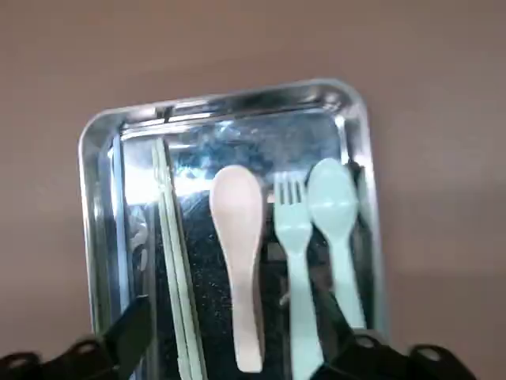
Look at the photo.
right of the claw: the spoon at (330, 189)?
Yes
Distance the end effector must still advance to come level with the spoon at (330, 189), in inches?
2.2 in
